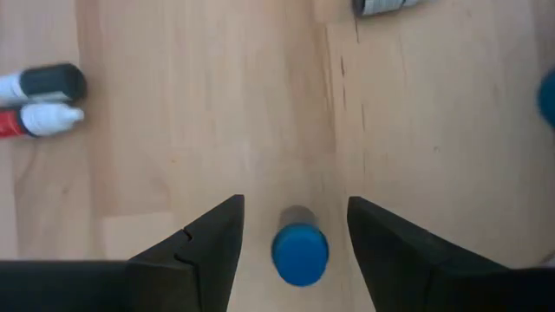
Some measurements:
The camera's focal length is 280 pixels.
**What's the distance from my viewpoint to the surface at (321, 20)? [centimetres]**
15.4

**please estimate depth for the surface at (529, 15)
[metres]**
0.147

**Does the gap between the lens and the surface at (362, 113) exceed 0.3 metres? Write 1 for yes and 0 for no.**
0

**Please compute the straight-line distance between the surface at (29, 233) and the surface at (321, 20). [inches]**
8.0

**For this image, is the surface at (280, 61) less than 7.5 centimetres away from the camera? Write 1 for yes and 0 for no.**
0

